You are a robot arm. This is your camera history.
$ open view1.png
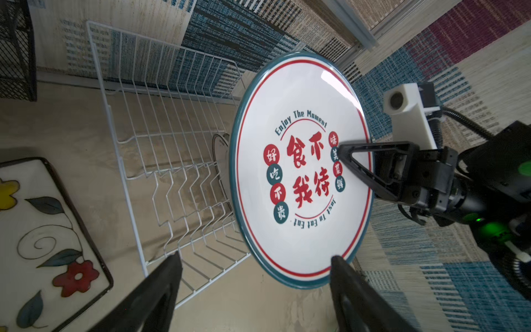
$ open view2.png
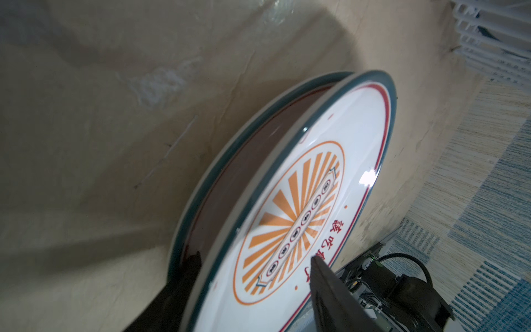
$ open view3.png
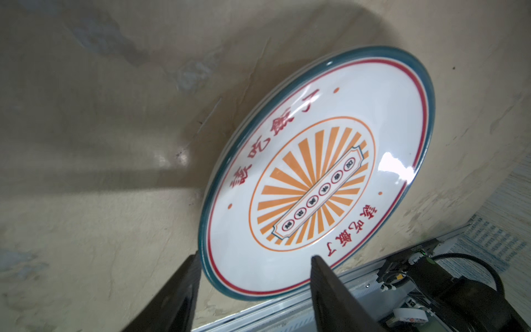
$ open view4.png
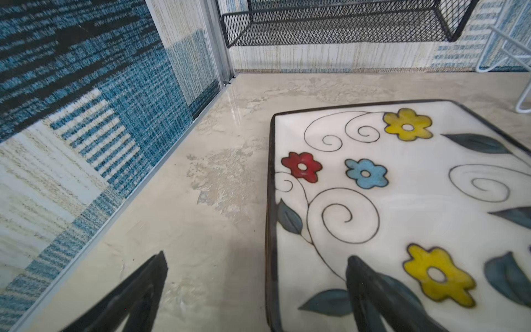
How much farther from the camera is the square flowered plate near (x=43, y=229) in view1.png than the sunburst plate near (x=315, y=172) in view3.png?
4.1 inches
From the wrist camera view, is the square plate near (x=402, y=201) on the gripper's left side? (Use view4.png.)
no
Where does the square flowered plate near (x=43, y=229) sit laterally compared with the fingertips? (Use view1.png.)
left: 11.1 inches
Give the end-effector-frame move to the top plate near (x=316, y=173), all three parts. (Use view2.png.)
right: 1.6 inches, up: 0.9 inches, forward: 2.0 inches
